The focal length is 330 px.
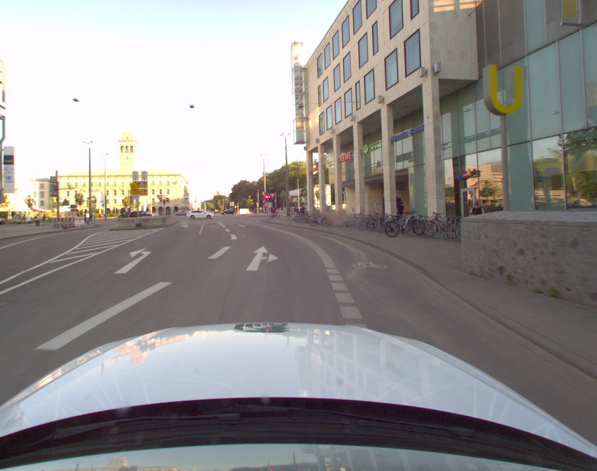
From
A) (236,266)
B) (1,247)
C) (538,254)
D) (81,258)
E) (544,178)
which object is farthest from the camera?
(544,178)

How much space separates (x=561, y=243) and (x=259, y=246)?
868cm

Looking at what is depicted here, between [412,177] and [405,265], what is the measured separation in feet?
72.6

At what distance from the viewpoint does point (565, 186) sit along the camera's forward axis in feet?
56.6

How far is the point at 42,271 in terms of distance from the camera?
6.86 m

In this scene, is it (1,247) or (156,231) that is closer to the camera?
(1,247)

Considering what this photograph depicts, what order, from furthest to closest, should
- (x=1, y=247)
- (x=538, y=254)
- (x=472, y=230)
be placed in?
(x=1, y=247) > (x=472, y=230) > (x=538, y=254)

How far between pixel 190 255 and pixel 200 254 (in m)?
0.35

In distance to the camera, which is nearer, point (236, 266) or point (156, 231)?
point (236, 266)

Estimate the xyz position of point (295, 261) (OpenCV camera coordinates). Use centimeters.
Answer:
(-14, 64, 865)

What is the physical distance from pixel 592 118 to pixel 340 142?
1007 inches

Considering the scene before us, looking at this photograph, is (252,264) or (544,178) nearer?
(252,264)

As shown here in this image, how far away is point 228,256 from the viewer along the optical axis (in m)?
9.49

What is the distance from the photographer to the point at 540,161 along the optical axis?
18677mm

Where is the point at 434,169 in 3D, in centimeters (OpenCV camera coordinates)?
(805, -403, 2070)

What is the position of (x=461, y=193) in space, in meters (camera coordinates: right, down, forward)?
(10.68, -2.93, 23.40)

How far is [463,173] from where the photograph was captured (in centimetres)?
2282

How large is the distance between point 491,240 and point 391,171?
20.1 m

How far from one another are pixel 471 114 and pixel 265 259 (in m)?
19.6

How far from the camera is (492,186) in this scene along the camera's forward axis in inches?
2045

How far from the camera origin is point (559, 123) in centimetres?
1714

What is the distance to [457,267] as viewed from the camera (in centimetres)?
738

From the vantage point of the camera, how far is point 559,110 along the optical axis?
1702cm
